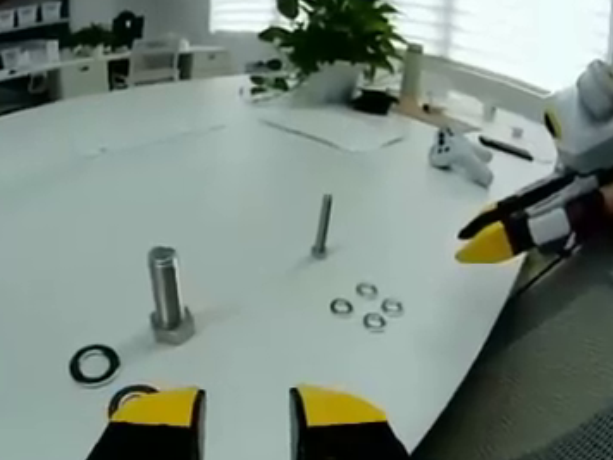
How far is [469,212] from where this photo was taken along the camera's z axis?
0.487 m

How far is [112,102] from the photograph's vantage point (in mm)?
852

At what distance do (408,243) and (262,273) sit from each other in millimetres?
170

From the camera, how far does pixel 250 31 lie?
341.0 centimetres

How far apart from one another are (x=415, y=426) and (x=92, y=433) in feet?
0.647

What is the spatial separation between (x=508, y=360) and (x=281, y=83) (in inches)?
32.08

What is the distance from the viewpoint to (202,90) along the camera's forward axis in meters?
1.042

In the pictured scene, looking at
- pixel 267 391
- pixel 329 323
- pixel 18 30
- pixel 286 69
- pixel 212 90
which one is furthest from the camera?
pixel 18 30

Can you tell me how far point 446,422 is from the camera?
20.7cm

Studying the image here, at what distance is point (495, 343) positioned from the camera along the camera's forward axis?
0.273m

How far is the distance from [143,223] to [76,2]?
212.03 inches

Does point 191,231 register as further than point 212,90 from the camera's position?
No

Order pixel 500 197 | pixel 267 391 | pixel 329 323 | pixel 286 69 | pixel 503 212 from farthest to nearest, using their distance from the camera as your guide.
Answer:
pixel 286 69
pixel 500 197
pixel 503 212
pixel 329 323
pixel 267 391

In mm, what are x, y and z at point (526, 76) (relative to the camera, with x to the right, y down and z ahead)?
(1480, -963, 1915)

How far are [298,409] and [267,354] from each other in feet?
0.502

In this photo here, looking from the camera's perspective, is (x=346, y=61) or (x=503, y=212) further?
(x=346, y=61)

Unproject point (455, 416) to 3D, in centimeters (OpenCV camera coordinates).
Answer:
(10.7, 12.4, 21.1)

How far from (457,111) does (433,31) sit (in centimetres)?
140.6

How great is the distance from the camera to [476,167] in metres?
0.582

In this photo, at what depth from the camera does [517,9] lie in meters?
1.774

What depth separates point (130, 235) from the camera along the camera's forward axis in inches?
13.33

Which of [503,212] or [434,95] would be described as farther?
[434,95]

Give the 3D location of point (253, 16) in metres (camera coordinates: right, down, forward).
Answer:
(-0.464, -2.230, 3.318)
